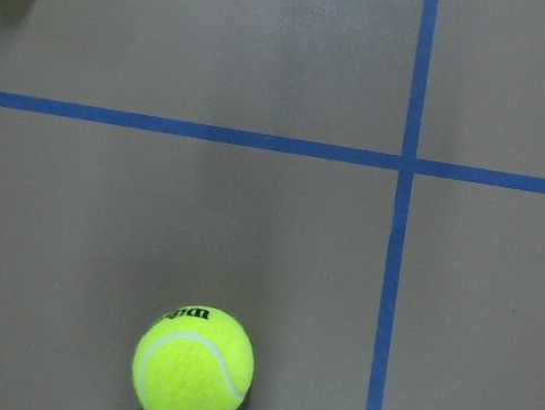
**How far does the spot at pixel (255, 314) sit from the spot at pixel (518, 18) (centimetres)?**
27.1

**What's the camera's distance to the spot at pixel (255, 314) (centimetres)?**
35.2

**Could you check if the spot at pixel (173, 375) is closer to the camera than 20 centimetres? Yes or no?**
No

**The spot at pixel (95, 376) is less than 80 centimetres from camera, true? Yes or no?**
Yes

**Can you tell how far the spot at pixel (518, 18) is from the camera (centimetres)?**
35.2

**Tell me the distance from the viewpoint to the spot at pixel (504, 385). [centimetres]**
34.4

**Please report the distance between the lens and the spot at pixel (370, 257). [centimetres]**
35.0

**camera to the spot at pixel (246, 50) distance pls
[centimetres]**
35.9

